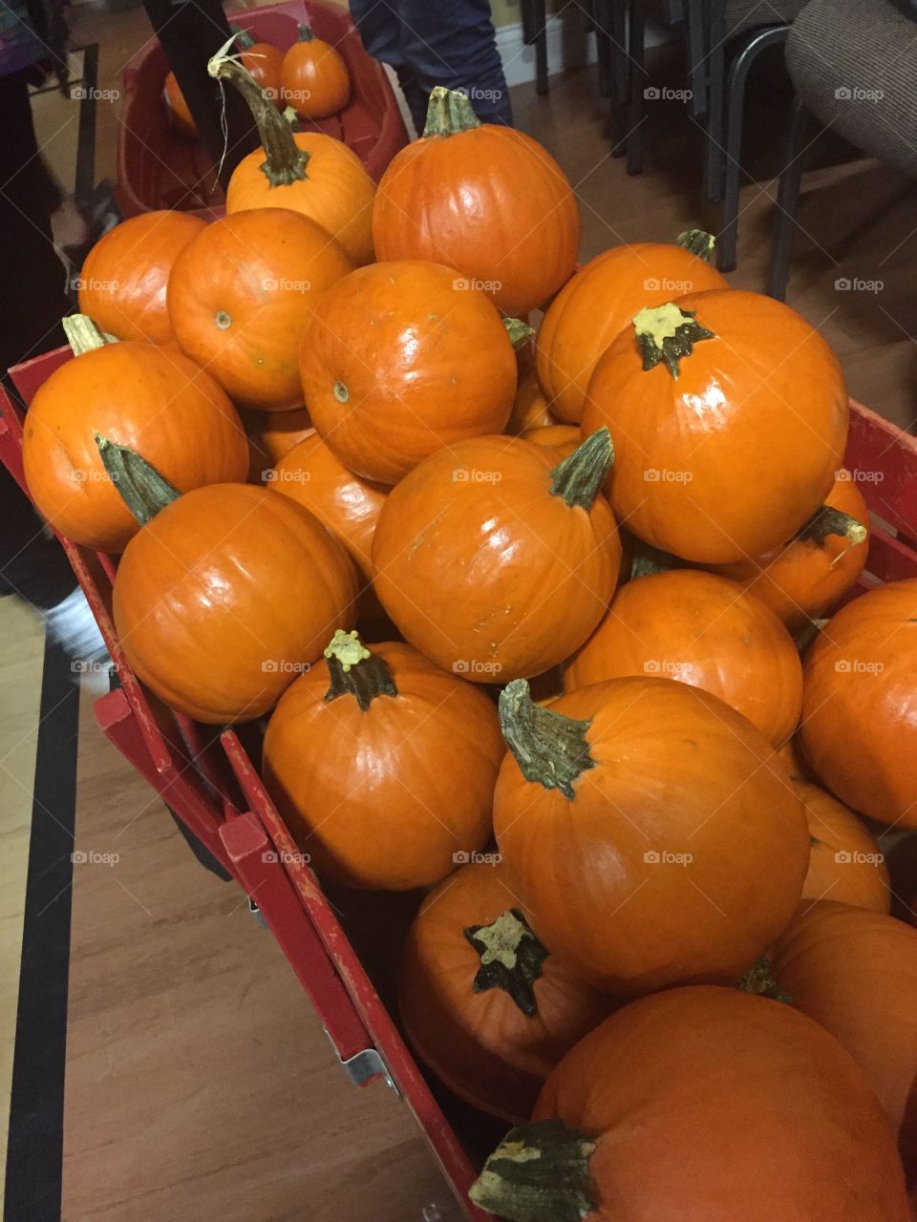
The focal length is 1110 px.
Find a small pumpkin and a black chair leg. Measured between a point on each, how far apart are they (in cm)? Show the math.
Small pumpkin: pixel (646, 832), depth ≈ 52.9 cm
Black chair leg: pixel (736, 136), depth ≈ 144.9 cm
Offset across the image ≈ 77.8 cm
Depth offset = 144.9 - 52.9 = 92.0 cm
Total distance = sqrt(offset across the image^2 + depth offset^2) = sqrt(77.8^2 + 92.0^2) = 120.5 cm
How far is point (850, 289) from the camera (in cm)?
153.4
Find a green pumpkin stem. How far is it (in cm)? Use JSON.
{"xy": [266, 123], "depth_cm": 79.8}
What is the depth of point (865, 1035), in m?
0.541
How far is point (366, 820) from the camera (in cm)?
63.6
